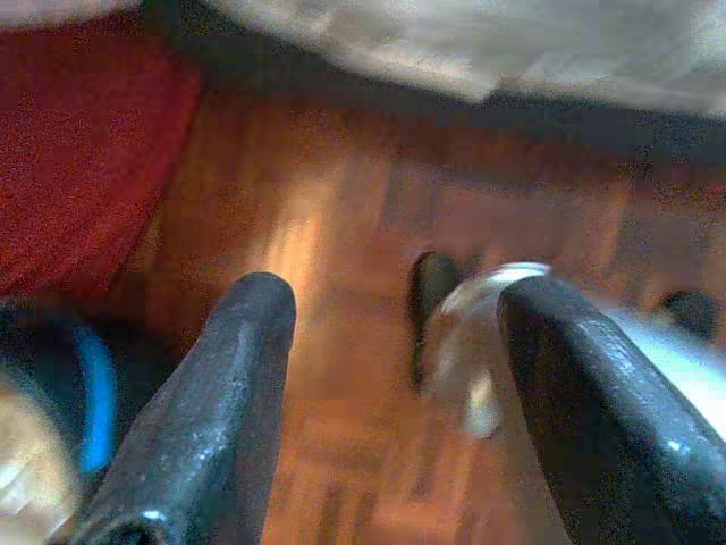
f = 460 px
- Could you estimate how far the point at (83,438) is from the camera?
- 37.4 cm.
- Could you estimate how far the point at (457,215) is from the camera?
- 62.9 cm.
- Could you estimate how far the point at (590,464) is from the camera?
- 6.5 cm.
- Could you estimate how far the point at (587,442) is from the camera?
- 6.6 cm.
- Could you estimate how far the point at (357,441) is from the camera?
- 65.8 cm.
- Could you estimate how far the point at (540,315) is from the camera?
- 8.3 cm.
